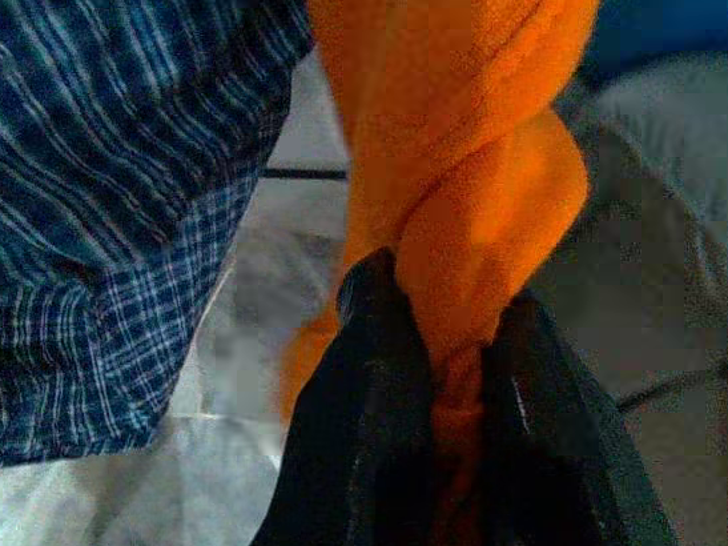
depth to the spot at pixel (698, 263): 0.281 m
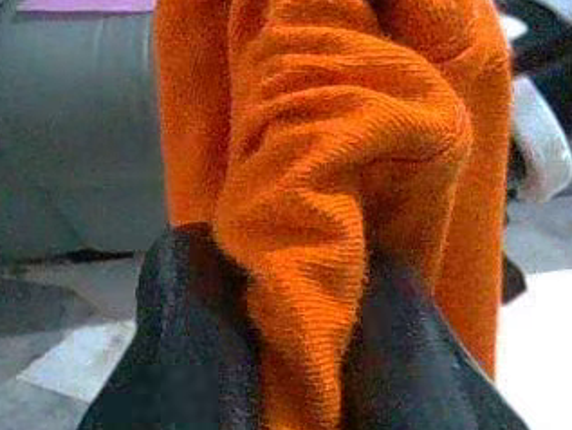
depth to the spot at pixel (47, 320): 1.066 m
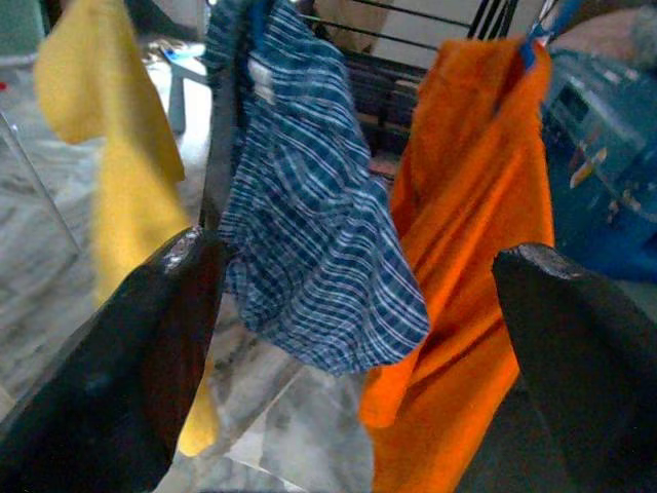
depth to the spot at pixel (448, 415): 0.375 m
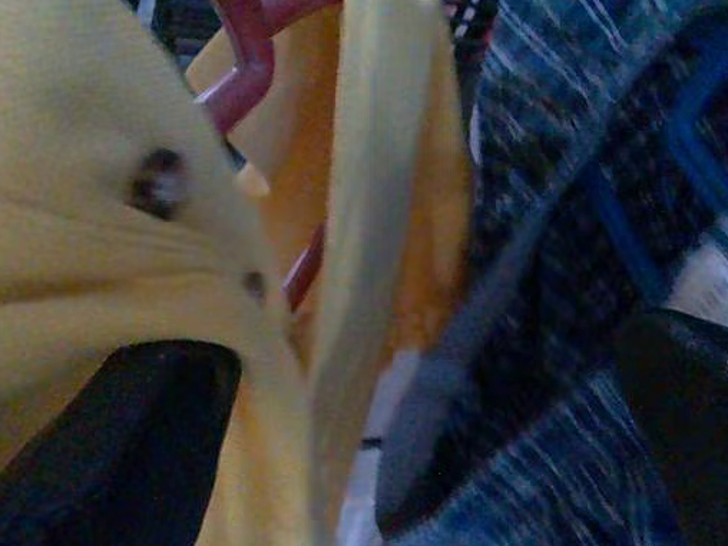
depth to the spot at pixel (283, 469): 0.097 m
